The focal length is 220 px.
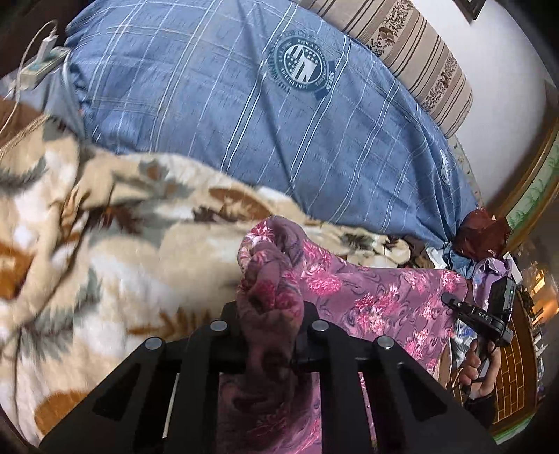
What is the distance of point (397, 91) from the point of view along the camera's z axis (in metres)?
0.382

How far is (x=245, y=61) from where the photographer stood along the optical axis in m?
0.305

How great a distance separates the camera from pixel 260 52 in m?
0.301

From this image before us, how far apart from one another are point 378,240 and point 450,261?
421 mm

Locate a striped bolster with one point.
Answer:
(419, 59)

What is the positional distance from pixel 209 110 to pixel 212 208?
7.13 inches

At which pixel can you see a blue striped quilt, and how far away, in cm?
[245, 105], 34.8 cm

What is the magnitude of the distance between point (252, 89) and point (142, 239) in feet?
1.035

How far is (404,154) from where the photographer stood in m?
0.480

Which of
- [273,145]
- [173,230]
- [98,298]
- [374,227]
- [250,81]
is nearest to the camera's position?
[98,298]

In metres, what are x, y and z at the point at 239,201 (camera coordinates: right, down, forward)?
(-0.054, -0.049, 0.381)

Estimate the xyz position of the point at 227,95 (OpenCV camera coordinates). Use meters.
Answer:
(-0.075, -0.243, 0.331)

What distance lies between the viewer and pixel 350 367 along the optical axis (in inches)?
2.06

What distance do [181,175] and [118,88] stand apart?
21.8 cm

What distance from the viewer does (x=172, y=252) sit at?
0.814ft

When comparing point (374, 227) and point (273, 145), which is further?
point (374, 227)

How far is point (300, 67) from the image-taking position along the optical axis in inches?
13.07

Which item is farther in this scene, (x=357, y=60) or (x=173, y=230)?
(x=357, y=60)

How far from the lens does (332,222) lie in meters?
0.518
